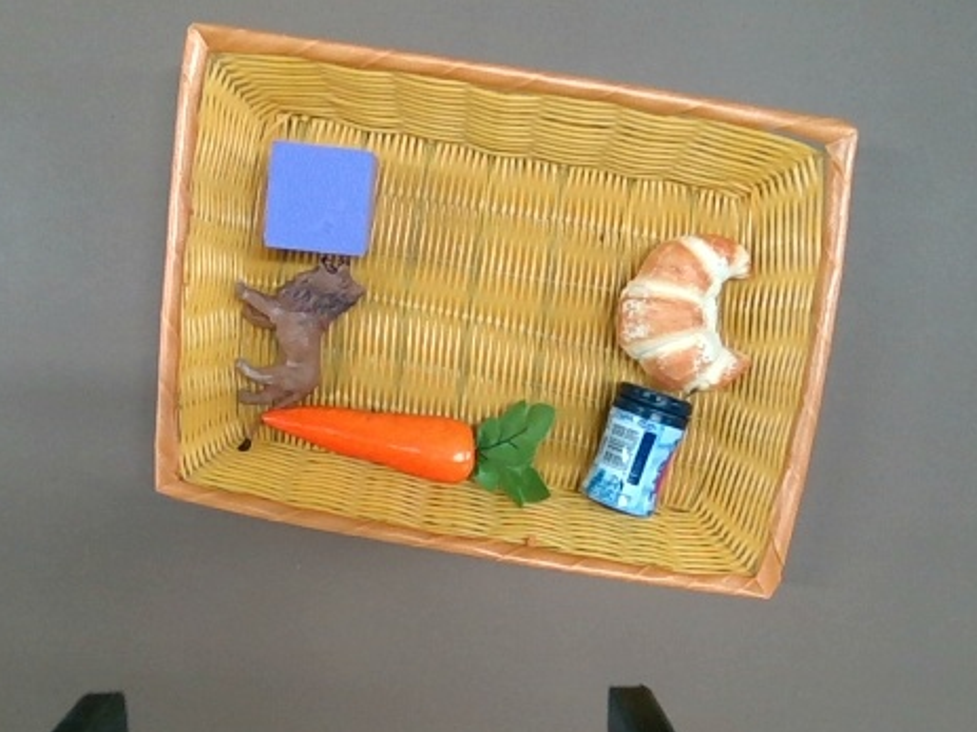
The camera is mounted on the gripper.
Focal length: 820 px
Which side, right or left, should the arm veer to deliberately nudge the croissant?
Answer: right
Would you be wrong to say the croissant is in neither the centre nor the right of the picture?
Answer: yes
